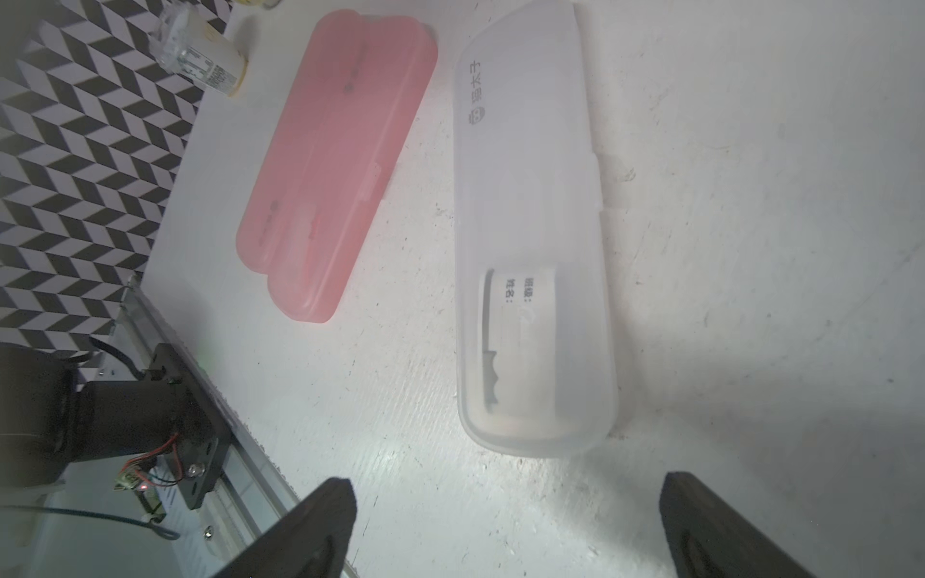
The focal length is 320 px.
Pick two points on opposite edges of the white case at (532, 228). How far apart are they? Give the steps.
True size: about 7.6 cm
Edges: (456, 230), (600, 227)
Size in the image = sqrt((600 - 456)^2 + (230 - 227)^2) = 144 px
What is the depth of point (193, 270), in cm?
35.5
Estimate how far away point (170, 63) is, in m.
0.363
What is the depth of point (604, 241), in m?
0.145
